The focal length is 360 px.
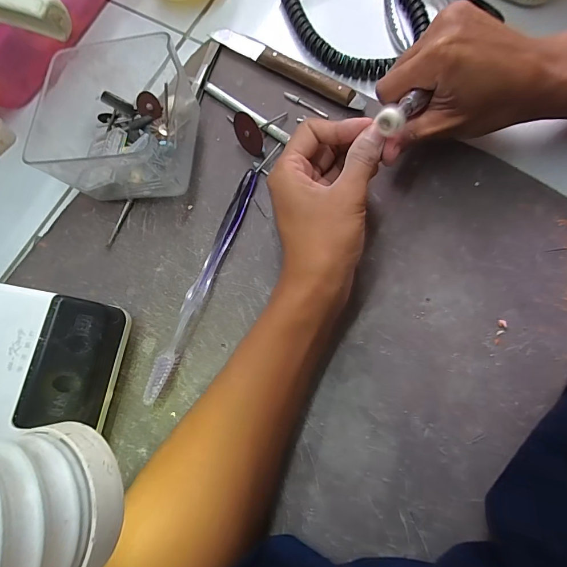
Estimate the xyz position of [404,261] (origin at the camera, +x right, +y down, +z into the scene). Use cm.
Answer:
(9.4, -1.7, 27.9)

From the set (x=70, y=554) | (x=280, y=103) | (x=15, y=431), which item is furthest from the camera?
(x=280, y=103)

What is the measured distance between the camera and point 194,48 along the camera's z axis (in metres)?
0.333

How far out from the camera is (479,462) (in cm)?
24.6

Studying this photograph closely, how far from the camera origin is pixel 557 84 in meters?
0.243

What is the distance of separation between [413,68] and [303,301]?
6.70 inches

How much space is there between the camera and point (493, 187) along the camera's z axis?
0.290 m

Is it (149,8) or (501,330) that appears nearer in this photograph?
(501,330)

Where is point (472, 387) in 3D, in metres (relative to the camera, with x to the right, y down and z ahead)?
(0.135, 0.075, 0.257)

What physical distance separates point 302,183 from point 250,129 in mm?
83

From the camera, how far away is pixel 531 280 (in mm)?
276

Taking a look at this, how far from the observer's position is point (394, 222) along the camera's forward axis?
0.939 feet

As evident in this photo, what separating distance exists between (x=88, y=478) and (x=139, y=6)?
396 mm

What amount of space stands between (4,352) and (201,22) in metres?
0.321

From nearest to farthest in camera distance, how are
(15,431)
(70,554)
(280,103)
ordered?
1. (70,554)
2. (15,431)
3. (280,103)

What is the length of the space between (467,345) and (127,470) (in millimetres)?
256

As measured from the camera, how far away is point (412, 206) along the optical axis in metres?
0.290

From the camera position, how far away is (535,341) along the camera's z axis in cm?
26.4

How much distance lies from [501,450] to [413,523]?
3.07 inches

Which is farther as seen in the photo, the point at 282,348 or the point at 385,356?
the point at 385,356

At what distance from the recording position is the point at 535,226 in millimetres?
285

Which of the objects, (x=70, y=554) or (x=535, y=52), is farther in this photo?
(x=535, y=52)

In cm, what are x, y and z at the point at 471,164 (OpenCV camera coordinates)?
(15.2, -9.6, 29.1)
